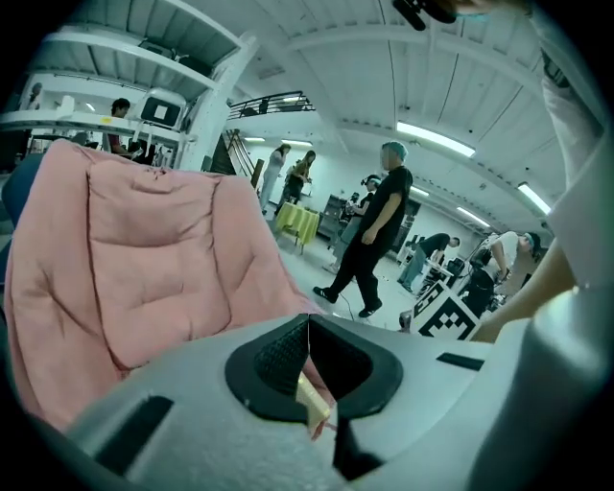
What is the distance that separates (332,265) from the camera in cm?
232.1

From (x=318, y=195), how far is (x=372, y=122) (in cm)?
243.3

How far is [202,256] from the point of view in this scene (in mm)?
373

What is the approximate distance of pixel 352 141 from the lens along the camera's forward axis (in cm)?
330.4

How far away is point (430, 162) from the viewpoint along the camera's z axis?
2.490 meters

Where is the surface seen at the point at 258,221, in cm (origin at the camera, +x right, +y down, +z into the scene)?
(-15.7, -7.2, 45.5)

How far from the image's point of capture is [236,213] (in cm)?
43.4

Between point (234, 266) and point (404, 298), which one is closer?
point (234, 266)

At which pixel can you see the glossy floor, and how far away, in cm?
[314, 270], 206.7 cm

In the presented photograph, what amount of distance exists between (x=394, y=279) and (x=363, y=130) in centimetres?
331.5

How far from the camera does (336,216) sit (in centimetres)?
410.6

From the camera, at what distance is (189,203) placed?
0.338 m

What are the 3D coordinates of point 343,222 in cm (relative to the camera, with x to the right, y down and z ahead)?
(88.9, -48.9, 341.1)

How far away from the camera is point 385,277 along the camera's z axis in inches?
113.53

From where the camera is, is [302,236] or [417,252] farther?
[417,252]

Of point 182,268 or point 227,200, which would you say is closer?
point 182,268

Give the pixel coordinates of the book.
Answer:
(312,397)

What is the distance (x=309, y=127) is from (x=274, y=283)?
4.511 m

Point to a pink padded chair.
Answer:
[144, 279]

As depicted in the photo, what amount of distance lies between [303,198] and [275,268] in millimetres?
4189
